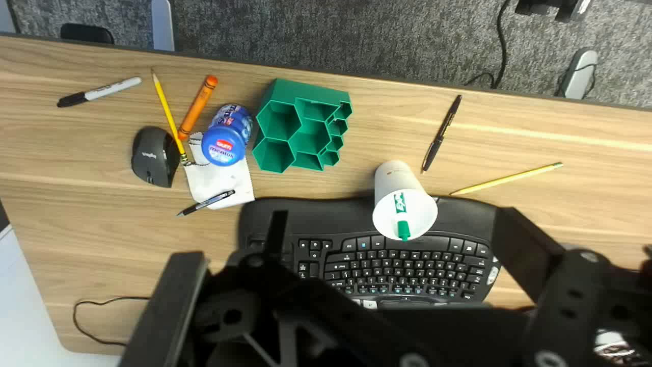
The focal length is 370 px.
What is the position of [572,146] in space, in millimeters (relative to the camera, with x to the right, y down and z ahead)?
(378, -58, 573)

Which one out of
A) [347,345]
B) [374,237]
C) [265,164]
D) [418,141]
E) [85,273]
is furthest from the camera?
[85,273]

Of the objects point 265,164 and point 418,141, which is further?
point 418,141

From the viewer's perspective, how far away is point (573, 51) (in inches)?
46.53

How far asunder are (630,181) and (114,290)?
3.143 feet

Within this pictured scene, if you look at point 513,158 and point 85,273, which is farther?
point 85,273

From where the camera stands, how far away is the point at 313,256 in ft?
2.15

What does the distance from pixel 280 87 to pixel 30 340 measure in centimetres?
87.2

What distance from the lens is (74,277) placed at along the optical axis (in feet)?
2.42

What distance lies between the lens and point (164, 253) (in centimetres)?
69.9

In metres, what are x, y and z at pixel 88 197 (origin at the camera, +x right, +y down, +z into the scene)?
(-0.398, 0.021, 0.629)

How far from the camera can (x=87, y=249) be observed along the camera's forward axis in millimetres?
695

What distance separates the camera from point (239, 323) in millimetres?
115

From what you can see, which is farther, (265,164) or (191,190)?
(191,190)

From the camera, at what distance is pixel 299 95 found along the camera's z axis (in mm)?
454

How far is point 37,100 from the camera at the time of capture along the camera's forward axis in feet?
1.76

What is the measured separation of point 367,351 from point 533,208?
665 mm

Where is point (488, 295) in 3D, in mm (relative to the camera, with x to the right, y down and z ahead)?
(334, 228, 767)

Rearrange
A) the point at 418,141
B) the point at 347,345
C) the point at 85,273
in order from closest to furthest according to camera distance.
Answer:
the point at 347,345 < the point at 418,141 < the point at 85,273

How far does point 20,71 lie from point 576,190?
0.86 meters

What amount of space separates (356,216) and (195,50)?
33.00 inches

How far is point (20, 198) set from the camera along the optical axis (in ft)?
2.07
